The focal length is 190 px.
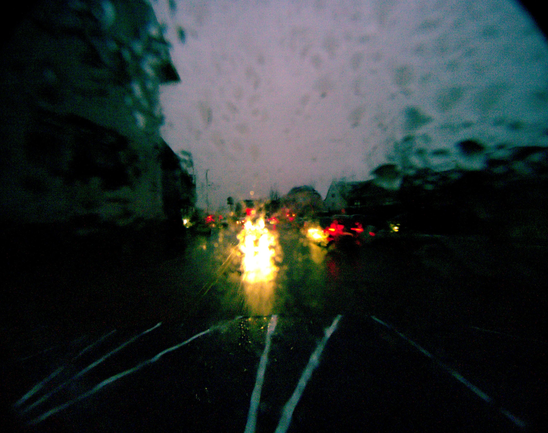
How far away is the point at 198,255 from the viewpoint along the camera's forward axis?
8429 mm

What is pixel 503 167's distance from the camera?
25770 mm

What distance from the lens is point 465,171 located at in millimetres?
26975

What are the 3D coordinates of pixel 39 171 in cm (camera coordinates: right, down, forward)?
(-419, -84, 342)

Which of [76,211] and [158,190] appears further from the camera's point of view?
[158,190]

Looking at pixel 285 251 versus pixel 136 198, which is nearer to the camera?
pixel 136 198

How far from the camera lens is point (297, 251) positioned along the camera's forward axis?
935 cm

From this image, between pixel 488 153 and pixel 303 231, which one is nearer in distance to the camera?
pixel 303 231

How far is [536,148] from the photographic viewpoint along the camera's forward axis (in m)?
29.9

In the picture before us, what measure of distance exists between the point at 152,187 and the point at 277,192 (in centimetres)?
3212

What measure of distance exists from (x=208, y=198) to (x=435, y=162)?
24.8 m

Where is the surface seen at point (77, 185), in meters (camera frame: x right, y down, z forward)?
(-4.27, -0.72, 4.14)

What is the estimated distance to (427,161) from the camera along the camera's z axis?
900 centimetres

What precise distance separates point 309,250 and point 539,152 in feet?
153

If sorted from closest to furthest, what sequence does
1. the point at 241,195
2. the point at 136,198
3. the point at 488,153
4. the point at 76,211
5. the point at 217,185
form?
the point at 76,211 < the point at 136,198 < the point at 217,185 < the point at 488,153 < the point at 241,195

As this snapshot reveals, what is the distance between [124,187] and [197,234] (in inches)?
564

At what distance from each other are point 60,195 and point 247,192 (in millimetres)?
48439

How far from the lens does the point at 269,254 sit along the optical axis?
345 inches

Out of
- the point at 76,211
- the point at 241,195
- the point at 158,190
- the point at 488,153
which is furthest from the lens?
the point at 241,195

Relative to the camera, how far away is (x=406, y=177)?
9866 mm

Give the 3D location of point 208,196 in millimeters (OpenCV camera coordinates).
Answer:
(-9431, -3177, 27137)

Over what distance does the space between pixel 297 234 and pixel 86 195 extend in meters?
15.1

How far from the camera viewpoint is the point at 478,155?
3198 cm
